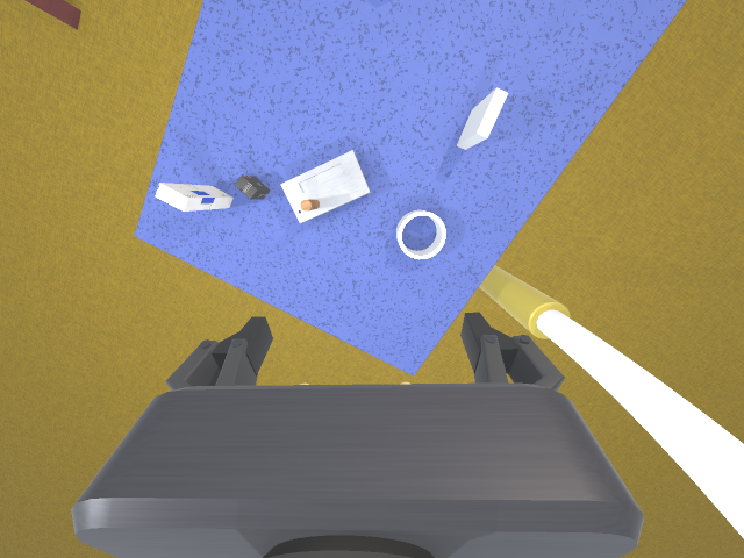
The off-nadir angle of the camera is 17°.
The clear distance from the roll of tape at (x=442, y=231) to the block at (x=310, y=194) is 81mm.
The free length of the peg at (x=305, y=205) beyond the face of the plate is 68mm.
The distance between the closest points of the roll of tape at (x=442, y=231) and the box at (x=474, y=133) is 129mm.
